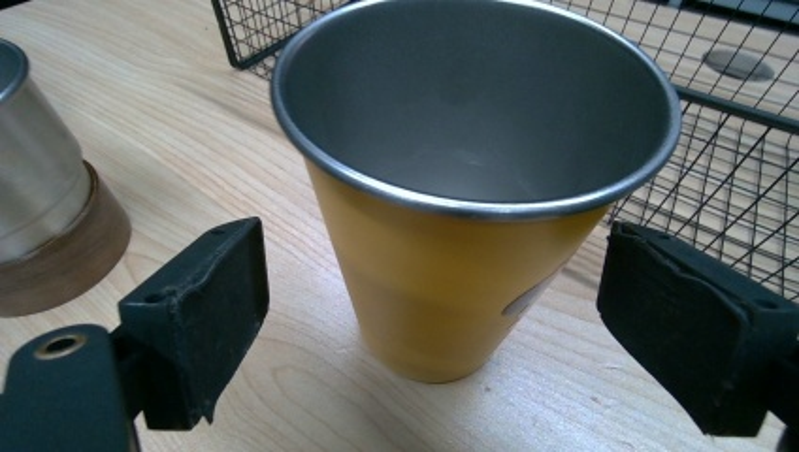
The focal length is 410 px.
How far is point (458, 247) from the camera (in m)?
0.076
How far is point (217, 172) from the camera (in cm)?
23.0
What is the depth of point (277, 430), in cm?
14.6
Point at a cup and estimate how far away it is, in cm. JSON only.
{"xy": [477, 115], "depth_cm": 13.6}
